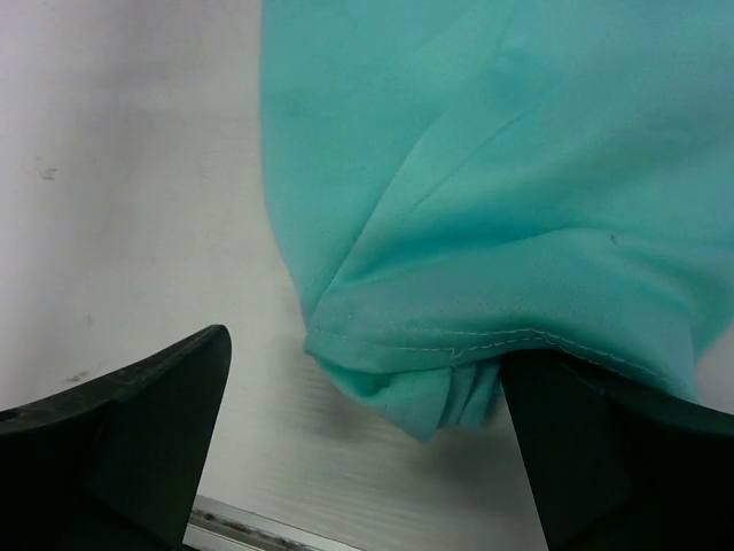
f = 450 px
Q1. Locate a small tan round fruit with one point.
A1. I can't tell, because I don't see any small tan round fruit.

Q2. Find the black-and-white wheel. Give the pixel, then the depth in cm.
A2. I don't see a black-and-white wheel.

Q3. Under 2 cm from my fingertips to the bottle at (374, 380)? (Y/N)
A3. I can't answer that: there isn't a bottle in the photo.

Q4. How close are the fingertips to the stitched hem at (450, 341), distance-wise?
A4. 3.5 cm

